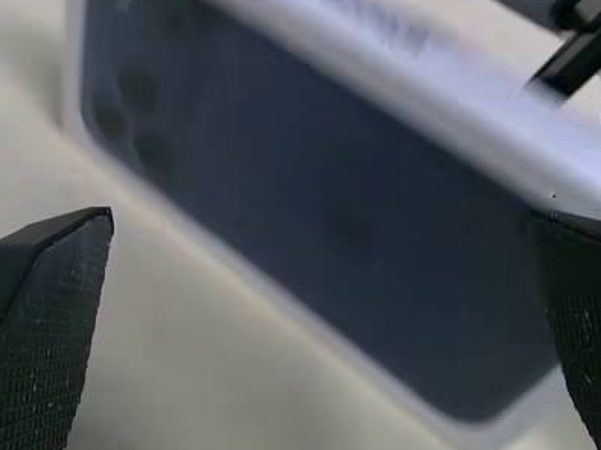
Pixel [595, 380] is how far from the camera? Give it in centimetres.
Approximately 8.6 cm.
Of the two, pixel [481, 122] and pixel [341, 386], which is closest to the camera?
Pixel [481, 122].
does pixel [125, 142] sit further than 30 cm away from the lens
No.
State how much farther from the camera pixel [273, 324] is than pixel [26, 326]. Give it in centimetres.
Approximately 12.9 cm.
Report the depth value at pixel [64, 149]. Give it in centimetres.
Approximately 22.2 cm.
What's the 3D distance pixel [595, 380] to pixel [26, 326]? Give it in centimetres.
Approximately 7.5 cm.
